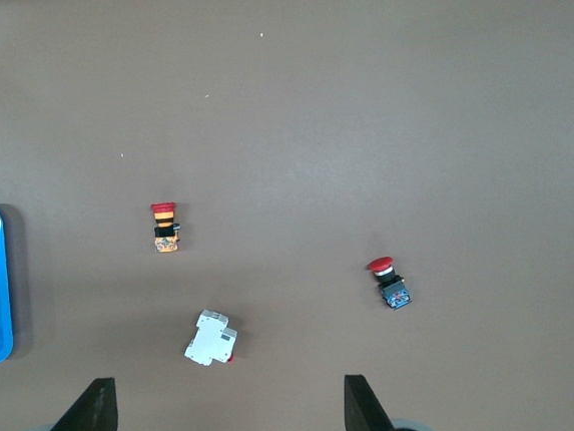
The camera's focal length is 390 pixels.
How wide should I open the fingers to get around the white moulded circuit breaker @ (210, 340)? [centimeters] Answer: That'd be about 6.2 centimeters.
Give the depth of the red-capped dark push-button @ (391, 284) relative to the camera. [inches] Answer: About 23.7 inches.
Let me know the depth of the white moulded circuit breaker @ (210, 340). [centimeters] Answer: I'd say 61.3 centimeters.
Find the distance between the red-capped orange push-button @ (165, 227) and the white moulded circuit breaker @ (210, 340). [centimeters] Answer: About 19.2 centimeters apart.
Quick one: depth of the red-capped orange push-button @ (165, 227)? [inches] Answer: Approximately 24.0 inches.
